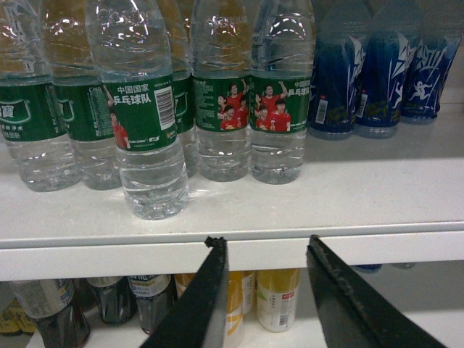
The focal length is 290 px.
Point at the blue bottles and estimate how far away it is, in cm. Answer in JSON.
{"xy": [377, 72], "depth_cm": 42.0}
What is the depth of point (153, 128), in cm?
23.0
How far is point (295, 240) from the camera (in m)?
0.26
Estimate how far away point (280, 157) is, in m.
0.32
